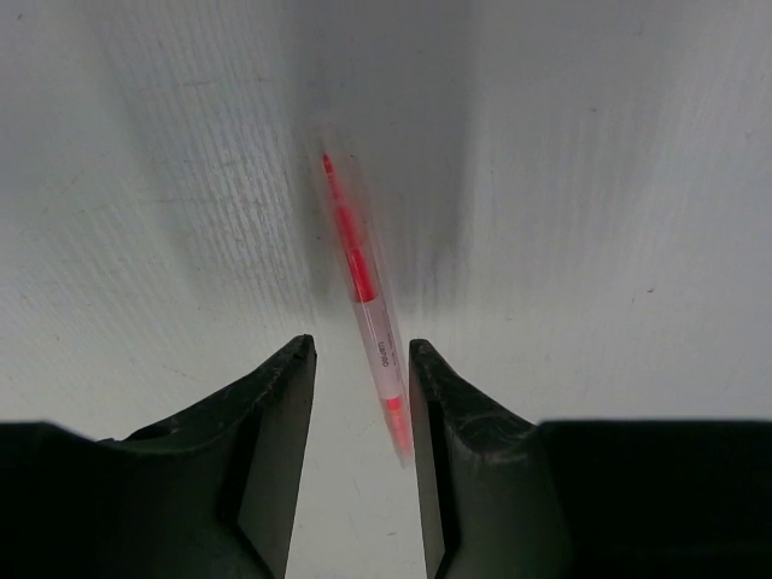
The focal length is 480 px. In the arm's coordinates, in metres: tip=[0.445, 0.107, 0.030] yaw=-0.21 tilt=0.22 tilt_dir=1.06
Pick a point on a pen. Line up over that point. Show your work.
Pen: at (370, 310)
Going straight down, the gripper lands at: (359, 328)
Error right in the picture ≈ 0.003 m
Error up in the picture ≈ 0.009 m
Picture right, in the arm's axes = (cos(yaw), sin(yaw)) = (cos(-0.21), sin(-0.21)) = (0.978, -0.208)
Picture up, in the arm's axes = (-sin(yaw), cos(yaw)) = (0.208, 0.978)
Move = error right × picture right + error up × picture up = 0.003 × (0.978, -0.208) + 0.009 × (0.208, 0.978) = (0.005, 0.008) m
Target = tip + move = (0.445, 0.107) + (0.005, 0.008) = (0.450, 0.115) m
Length of the move = √(0.005² + 0.008²) = 0.009 m
Already lined up (within 0.02 m)? 0.009 < 0.02, so yes
